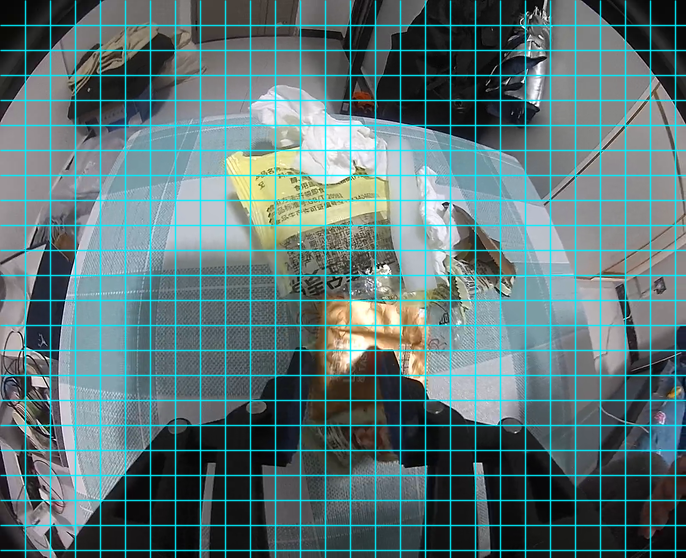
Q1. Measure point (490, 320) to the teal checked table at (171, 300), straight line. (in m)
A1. I'd say 0.198 m.

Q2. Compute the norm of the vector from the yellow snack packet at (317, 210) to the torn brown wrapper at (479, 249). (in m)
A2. Straight line: 0.107 m.

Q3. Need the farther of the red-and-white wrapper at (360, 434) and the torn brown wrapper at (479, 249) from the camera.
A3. The torn brown wrapper lies farther out.

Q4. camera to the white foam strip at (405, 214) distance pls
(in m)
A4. 0.141 m or so.

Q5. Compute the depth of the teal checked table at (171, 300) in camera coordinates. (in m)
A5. 0.123 m or so.

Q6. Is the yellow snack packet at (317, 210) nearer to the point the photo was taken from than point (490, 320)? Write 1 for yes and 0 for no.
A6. 1

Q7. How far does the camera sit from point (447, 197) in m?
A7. Approximately 0.191 m.

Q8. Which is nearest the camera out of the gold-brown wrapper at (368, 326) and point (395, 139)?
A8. The gold-brown wrapper at (368, 326) is closer to the camera.

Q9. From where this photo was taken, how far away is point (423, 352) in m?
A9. I'd say 0.128 m.

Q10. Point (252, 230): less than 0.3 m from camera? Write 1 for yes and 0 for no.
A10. 1

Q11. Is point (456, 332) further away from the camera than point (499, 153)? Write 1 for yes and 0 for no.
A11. 0

